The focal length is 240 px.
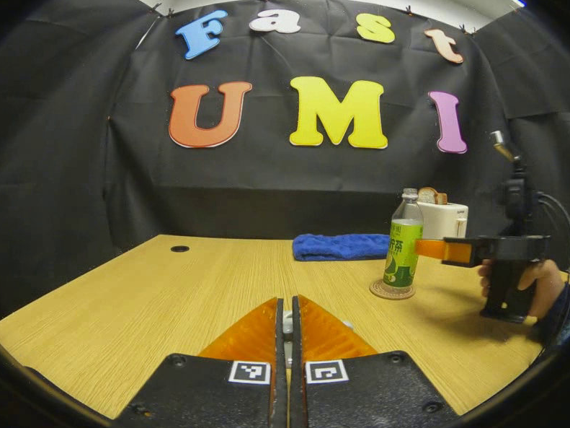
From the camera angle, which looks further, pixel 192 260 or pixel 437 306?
pixel 192 260

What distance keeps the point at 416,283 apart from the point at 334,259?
212mm

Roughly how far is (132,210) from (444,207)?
981mm

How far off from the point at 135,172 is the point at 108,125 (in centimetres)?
25.5

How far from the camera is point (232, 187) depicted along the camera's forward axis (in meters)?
0.69

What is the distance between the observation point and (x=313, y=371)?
0.06 meters

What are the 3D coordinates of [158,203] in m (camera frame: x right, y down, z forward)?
(-0.430, -0.038, 0.703)

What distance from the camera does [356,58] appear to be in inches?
26.00

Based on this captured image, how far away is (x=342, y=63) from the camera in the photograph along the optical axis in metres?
0.66

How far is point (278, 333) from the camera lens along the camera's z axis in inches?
4.05

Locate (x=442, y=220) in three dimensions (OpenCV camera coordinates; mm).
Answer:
(404, 23, 495)

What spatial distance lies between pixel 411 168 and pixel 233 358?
789mm

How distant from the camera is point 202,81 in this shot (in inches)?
26.70

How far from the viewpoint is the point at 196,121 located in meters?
0.68

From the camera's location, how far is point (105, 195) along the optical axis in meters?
0.65

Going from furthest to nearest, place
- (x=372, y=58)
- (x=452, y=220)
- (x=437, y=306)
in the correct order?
(x=372, y=58) → (x=452, y=220) → (x=437, y=306)

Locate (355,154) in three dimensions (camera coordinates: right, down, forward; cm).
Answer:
(22.5, -21.4, 68.6)

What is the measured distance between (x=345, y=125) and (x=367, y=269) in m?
0.51

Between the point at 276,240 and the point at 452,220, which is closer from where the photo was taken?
the point at 452,220

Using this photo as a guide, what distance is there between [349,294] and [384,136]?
0.59m

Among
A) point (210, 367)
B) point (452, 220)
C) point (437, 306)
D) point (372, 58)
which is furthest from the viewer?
point (372, 58)

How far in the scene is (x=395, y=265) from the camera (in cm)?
34.2

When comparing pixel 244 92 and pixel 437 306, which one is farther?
pixel 244 92
